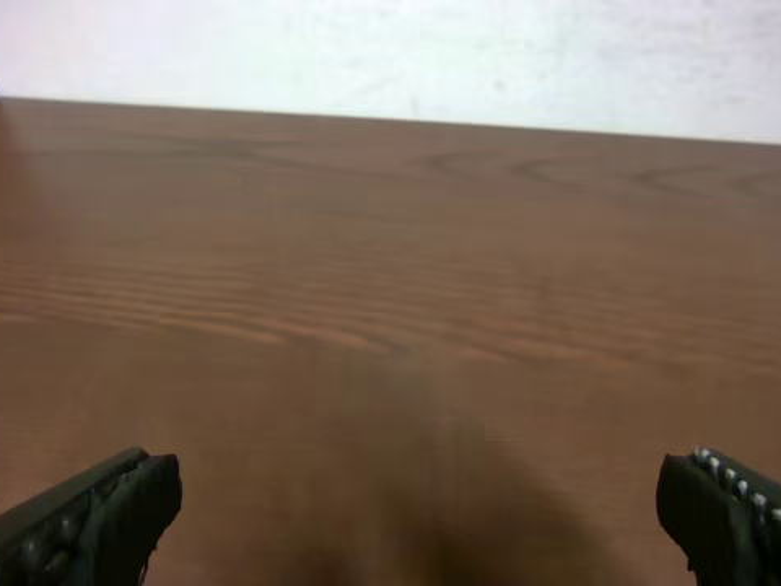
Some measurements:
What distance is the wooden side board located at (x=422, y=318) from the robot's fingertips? 24.3 centimeters
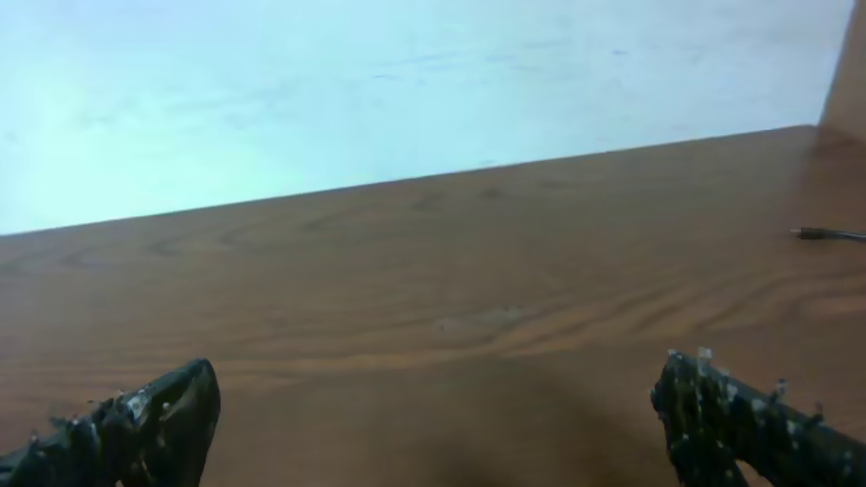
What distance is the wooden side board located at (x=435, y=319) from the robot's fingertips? 26.4 centimeters
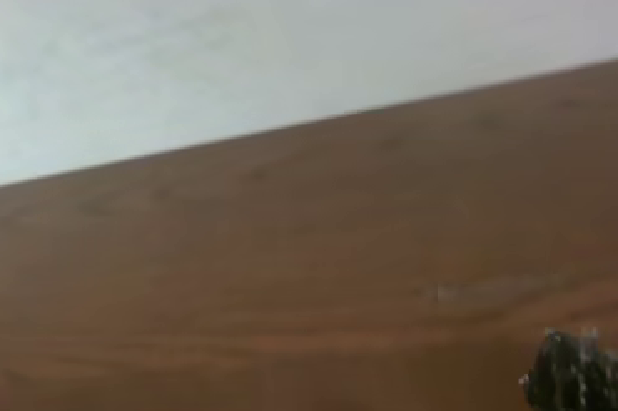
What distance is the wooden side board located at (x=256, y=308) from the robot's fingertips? 28.4 centimeters
